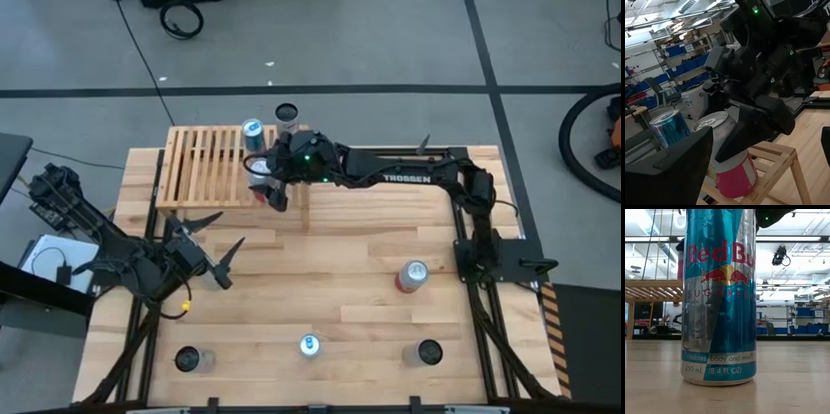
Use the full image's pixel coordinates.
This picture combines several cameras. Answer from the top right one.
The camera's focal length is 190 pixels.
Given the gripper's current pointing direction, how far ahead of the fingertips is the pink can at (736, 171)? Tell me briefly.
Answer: 11.2 centimetres ahead.
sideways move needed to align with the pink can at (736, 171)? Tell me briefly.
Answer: Around 3.5 centimetres left.
